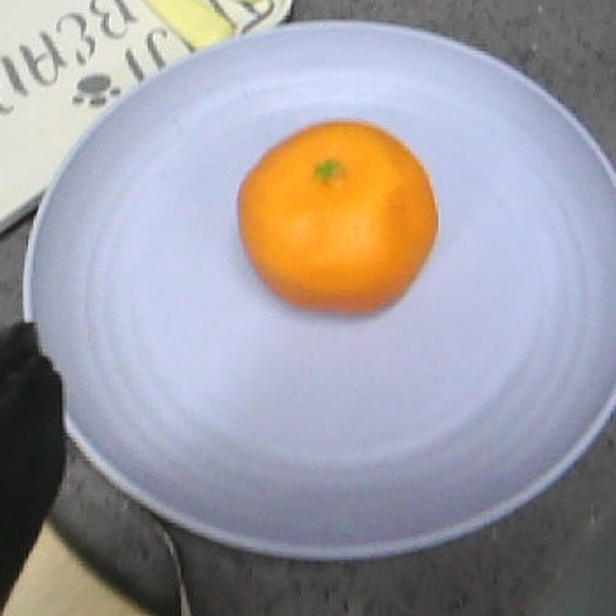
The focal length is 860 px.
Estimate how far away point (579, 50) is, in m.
0.412
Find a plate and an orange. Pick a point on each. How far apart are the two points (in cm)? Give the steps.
Plate: at (275, 428), depth ≈ 30.6 cm
Orange: at (338, 210), depth ≈ 28.8 cm
Gap across the image ≈ 8.1 cm
Depth gap = 30.6 - 28.8 = 1.8 cm
Total distance = sqrt(gap across the image^2 + depth gap^2) = sqrt(8.1^2 + 1.8^2) = 8.3 cm
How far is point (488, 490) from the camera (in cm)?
28.2
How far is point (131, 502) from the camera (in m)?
0.297
